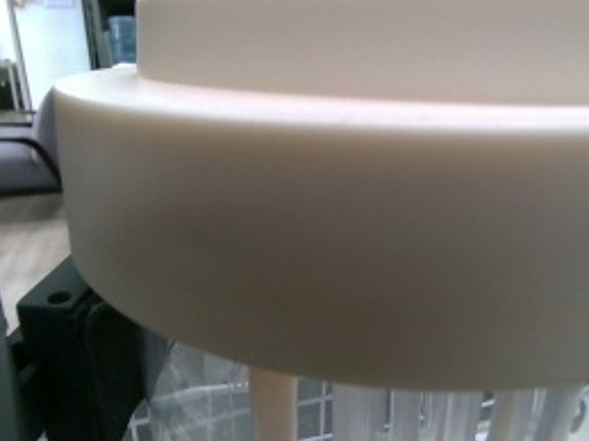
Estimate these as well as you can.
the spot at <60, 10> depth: 412 centimetres.
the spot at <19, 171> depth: 298 centimetres.
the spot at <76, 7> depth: 415 centimetres.
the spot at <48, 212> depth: 318 centimetres.
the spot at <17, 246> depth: 269 centimetres.
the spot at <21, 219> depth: 307 centimetres.
